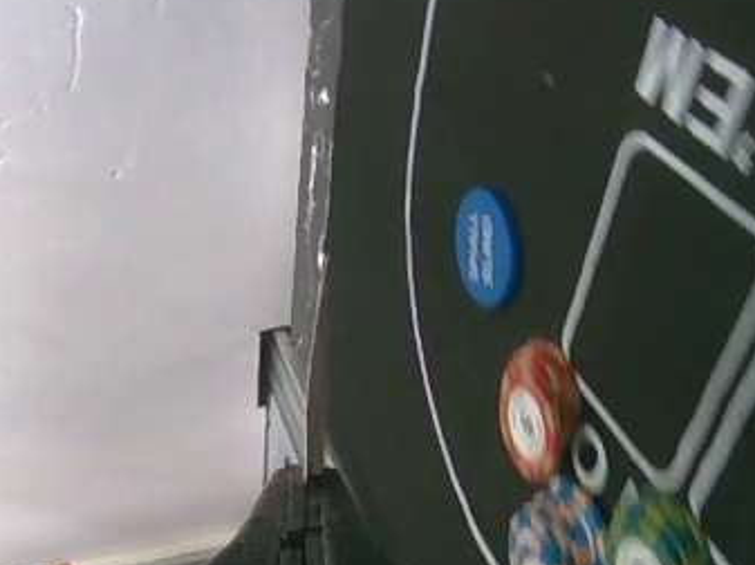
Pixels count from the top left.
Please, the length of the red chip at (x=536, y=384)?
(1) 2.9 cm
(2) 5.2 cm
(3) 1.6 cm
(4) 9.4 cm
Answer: 2
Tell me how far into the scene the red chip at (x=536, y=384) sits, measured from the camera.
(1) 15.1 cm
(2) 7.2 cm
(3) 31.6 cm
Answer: 3
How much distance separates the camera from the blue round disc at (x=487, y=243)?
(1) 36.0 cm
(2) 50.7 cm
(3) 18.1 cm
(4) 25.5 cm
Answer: 1
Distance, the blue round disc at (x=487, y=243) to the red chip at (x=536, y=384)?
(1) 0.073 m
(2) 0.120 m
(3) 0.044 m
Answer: 1
